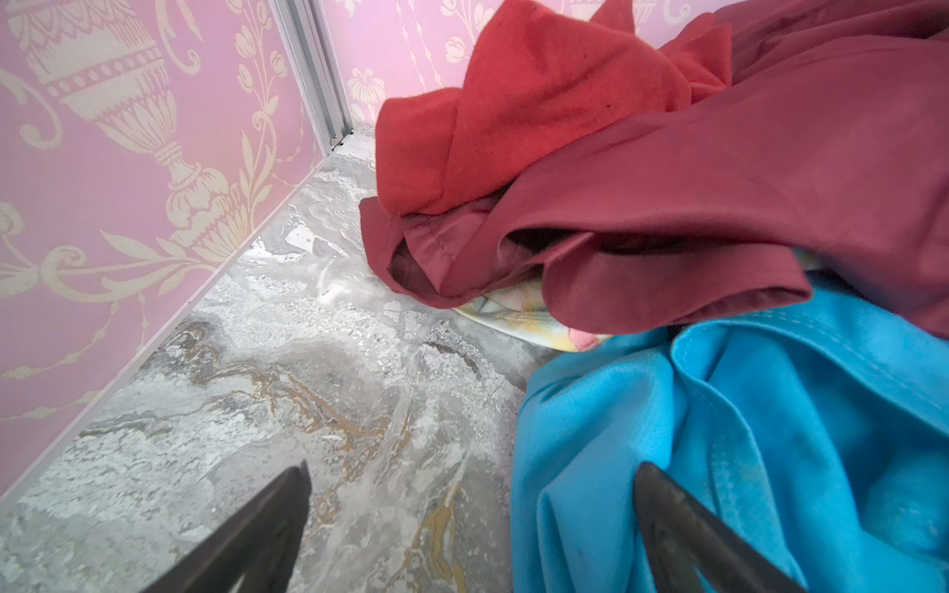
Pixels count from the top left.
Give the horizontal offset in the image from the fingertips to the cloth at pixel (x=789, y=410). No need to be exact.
right by 11 cm
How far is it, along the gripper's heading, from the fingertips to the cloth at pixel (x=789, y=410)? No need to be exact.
2 cm
